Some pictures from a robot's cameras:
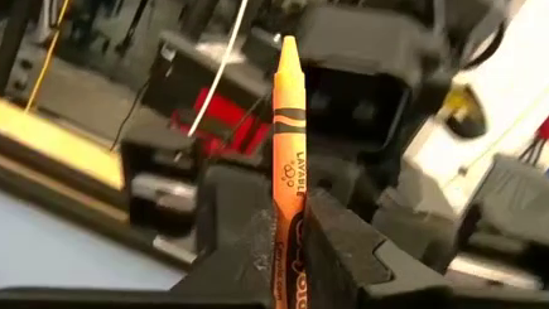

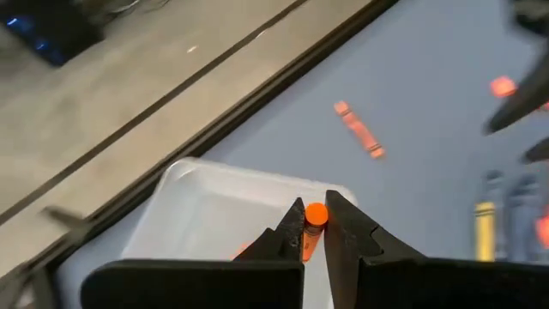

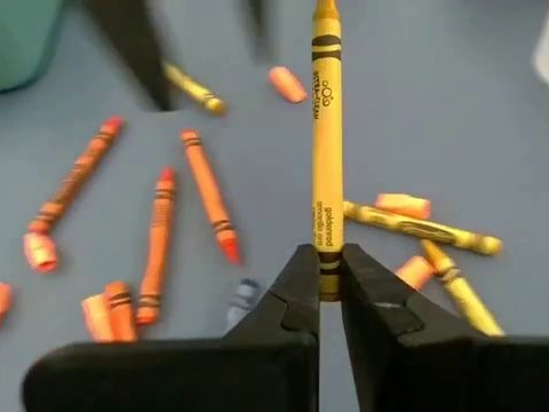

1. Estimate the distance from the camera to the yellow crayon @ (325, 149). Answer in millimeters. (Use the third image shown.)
around 103 millimeters
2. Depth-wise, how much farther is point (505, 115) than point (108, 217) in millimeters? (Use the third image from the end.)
around 2354 millimeters
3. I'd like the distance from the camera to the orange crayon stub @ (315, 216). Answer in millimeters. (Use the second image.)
around 87 millimeters
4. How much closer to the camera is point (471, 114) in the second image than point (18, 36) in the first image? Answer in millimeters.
1395 millimeters
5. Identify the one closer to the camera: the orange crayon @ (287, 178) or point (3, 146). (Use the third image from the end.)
the orange crayon @ (287, 178)
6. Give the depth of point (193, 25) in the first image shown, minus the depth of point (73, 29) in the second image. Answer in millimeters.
-1146 millimeters
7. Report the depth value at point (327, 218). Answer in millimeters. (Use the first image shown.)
around 86 millimeters
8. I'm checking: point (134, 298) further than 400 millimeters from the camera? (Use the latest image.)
no
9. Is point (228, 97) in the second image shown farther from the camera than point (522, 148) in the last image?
yes
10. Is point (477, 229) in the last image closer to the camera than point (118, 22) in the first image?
yes
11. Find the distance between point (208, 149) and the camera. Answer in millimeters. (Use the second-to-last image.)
around 367 millimeters
